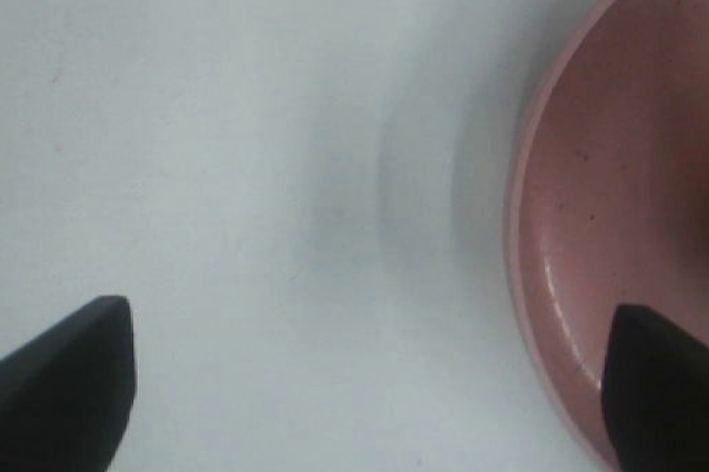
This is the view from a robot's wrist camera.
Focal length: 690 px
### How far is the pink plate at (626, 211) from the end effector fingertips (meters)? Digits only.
0.137

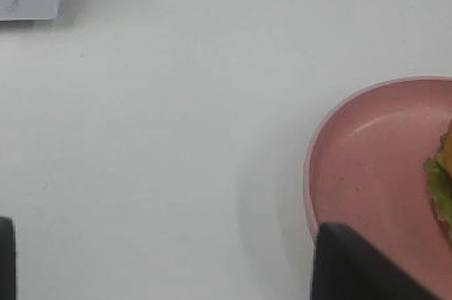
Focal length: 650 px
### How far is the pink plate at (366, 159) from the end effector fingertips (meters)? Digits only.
0.341

